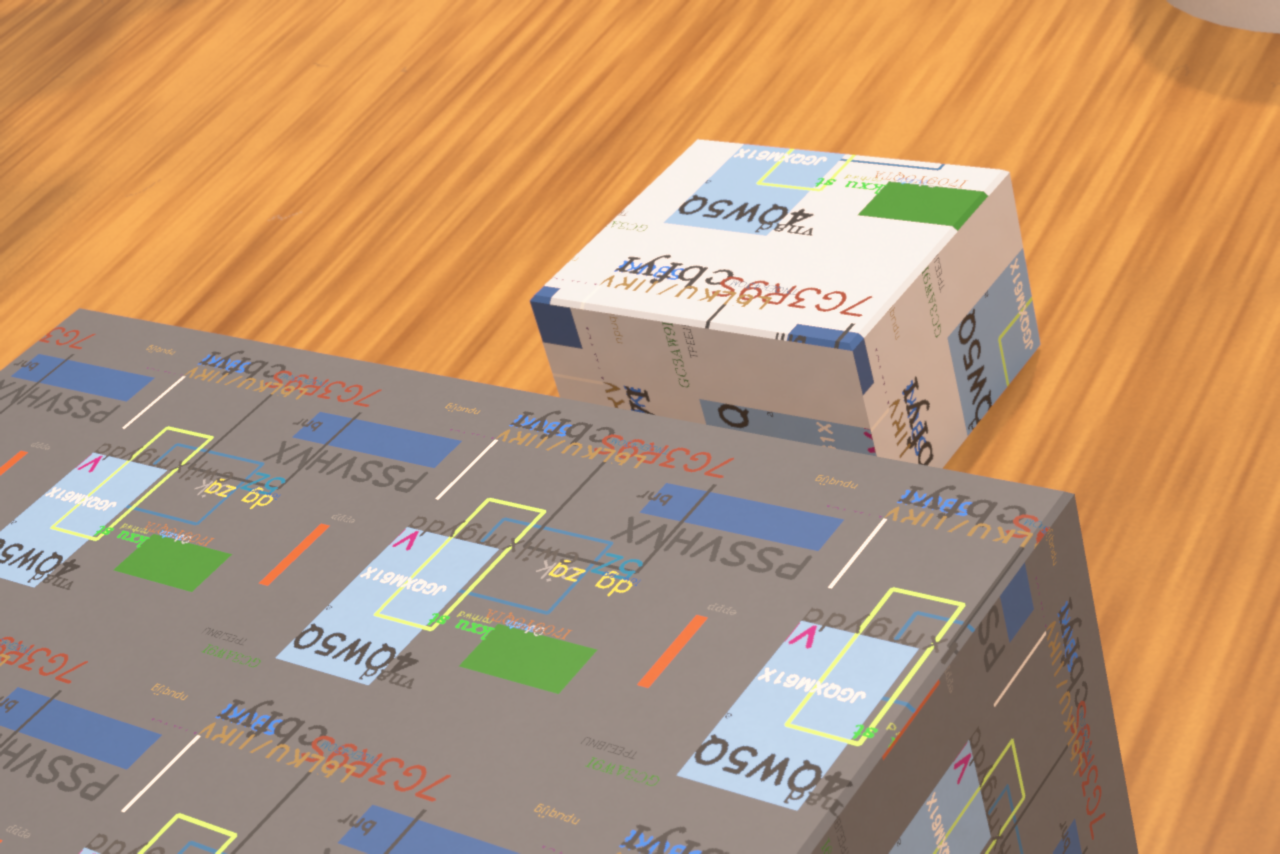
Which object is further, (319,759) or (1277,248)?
(1277,248)

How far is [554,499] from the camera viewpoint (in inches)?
11.52

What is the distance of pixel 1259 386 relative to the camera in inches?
15.03

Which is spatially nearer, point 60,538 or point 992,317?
point 60,538

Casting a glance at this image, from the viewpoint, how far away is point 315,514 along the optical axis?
0.303 meters

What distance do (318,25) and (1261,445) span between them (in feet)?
1.017

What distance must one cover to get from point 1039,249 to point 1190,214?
0.028 m

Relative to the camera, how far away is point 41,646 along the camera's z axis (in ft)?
0.963

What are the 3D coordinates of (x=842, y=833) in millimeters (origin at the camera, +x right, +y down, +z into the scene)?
(20, 41, 238)

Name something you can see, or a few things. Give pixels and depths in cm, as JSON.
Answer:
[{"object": "box", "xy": [801, 300], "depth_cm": 36.8}]

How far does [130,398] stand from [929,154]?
191mm

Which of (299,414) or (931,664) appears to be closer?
(931,664)

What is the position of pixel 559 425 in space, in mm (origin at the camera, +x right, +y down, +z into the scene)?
(-10, 0, 306)

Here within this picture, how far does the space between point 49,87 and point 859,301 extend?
0.316m

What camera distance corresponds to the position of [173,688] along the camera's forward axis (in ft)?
0.918

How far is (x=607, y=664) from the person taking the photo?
0.866 ft

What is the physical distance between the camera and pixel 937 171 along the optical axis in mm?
391

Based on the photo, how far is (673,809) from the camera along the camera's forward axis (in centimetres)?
24.2
